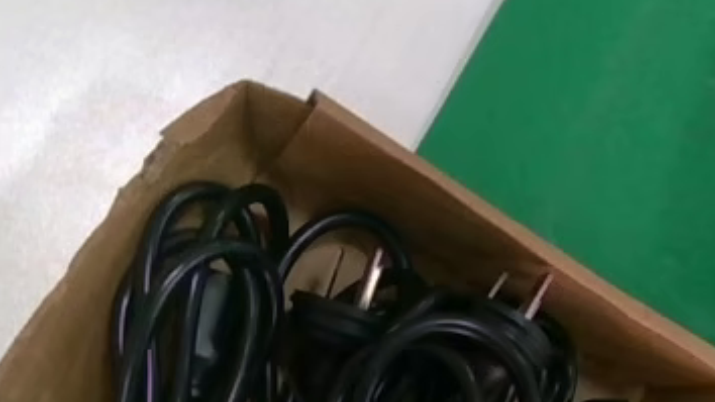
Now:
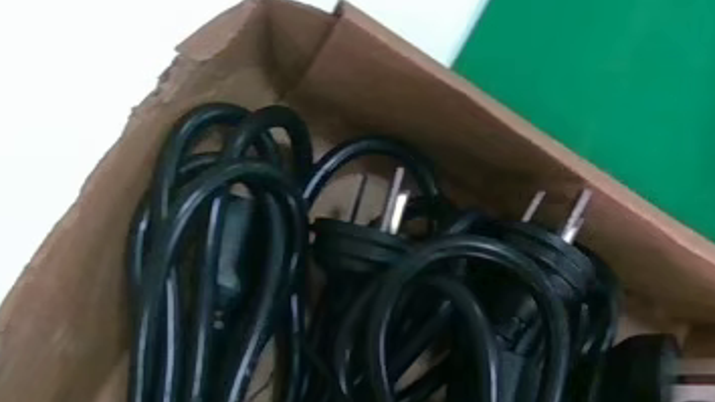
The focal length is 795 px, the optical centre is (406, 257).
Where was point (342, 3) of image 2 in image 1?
[316, 93]
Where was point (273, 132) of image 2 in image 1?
[252, 207]
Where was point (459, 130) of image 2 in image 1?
[425, 208]
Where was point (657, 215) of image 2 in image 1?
[609, 290]
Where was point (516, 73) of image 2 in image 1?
[483, 146]
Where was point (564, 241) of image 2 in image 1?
[526, 318]
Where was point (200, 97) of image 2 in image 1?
[183, 176]
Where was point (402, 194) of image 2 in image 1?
[377, 270]
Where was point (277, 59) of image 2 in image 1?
[257, 137]
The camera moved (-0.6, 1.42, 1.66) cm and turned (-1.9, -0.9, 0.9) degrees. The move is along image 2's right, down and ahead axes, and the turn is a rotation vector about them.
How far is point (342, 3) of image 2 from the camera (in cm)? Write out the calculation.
In image 1: (316, 93)
Lens distortion: small
Corrected for the turn = (316, 93) rotated by (1.9, 0.9, -0.9) degrees = (325, 67)
Shift in y = 67 - 3 = 64 px
Pixels from centre = 67 - 257 = -190 px
Depth = (focal length * move down - pixels from centre * move ahead) / shift = (795 * 1.42 - (-190) * 1.66) / 64 = (1128.9 - (-315.4)) / 64 = 1444.3 / 64 = 22.6 cm
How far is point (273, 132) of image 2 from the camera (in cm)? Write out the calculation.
In image 1: (252, 207)
Lens distortion: small
Corrected for the turn = (252, 207) rotated by (1.9, 0.9, -0.9) degrees = (264, 183)
Shift in y = 183 - 132 = 51 px
Pixels from centre = 183 - 257 = -74 px
Depth = (focal length * move down - pixels from centre * move ahead) / shift = (795 * 1.42 - (-74) * 1.66) / 51 = (1128.9 - (-122.84)) / 51 = 1251.74 / 51 = 24.5 cm
